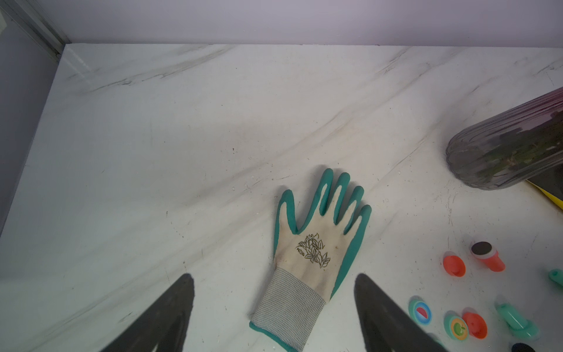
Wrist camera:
Along the gripper's axis, how far is the glove ahead of the jaws (centimeters)?
13.1
The glove, left of the hand or right of it?
right
